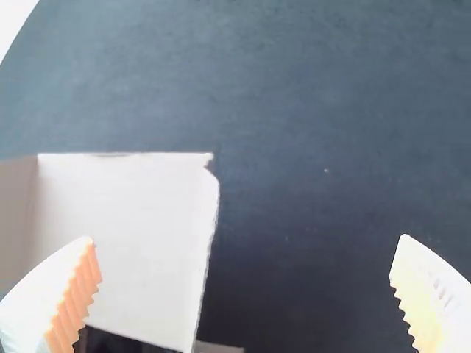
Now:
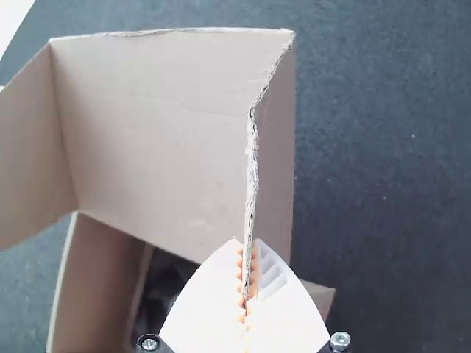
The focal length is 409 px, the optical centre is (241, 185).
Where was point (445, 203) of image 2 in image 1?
[369, 220]
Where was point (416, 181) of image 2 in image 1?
[337, 207]
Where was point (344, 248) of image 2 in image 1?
[282, 281]
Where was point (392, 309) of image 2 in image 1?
[340, 326]
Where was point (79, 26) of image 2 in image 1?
[21, 125]
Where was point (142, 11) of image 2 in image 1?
[74, 104]
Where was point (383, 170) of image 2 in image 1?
[303, 206]
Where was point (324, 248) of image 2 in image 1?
[263, 286]
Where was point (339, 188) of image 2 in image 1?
[266, 230]
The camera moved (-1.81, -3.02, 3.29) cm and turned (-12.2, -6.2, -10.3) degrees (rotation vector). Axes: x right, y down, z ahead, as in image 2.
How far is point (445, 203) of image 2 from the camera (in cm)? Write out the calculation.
Same point in image 1: (369, 220)
Lens distortion: too large to triangulate
Depth by eye ~ 27.6 cm
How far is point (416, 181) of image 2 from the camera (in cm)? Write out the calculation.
Same point in image 1: (337, 207)
Lens distortion: too large to triangulate
Depth by eye ~ 28.7 cm
